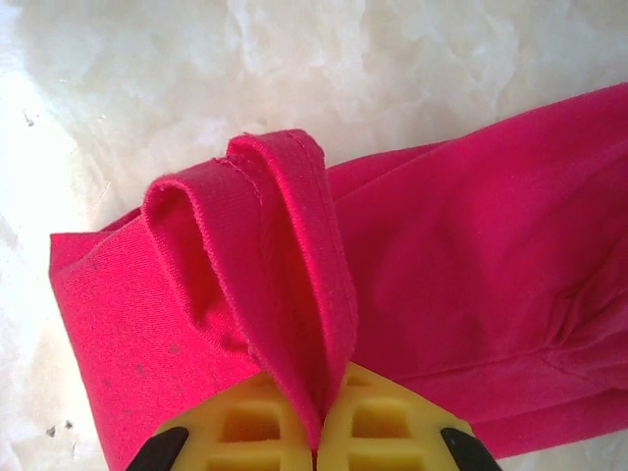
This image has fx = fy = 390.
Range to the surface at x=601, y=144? 16.4 cm
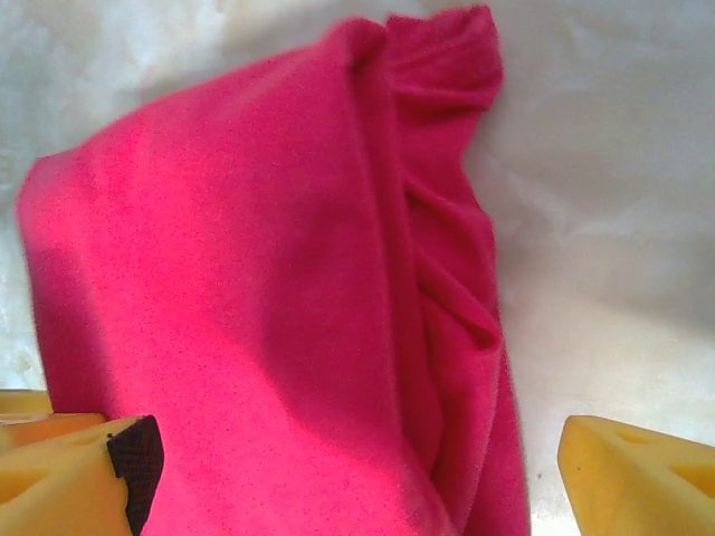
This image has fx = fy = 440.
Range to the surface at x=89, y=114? 22.2 cm
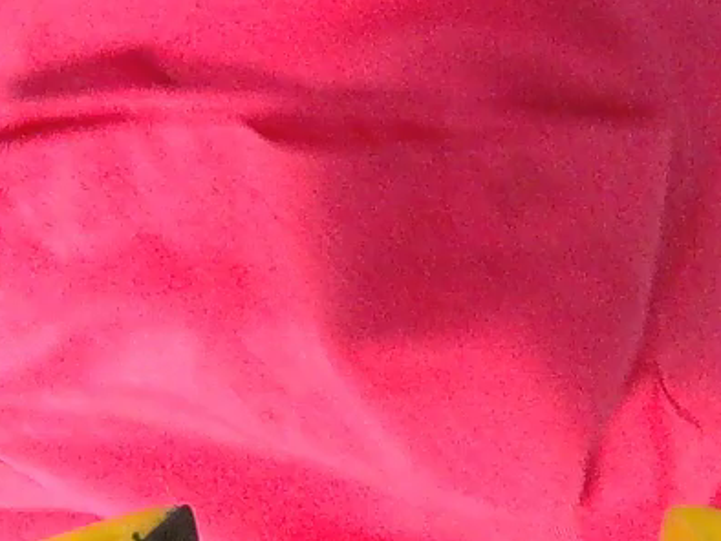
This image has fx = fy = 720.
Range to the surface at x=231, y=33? 16.8 cm
